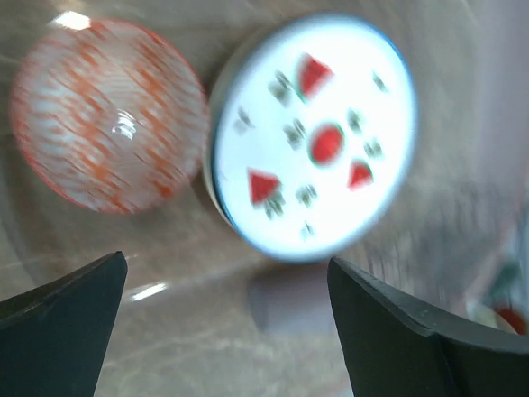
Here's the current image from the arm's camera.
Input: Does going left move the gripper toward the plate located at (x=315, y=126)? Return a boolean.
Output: False
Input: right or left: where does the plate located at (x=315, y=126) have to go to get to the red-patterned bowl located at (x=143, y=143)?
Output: left
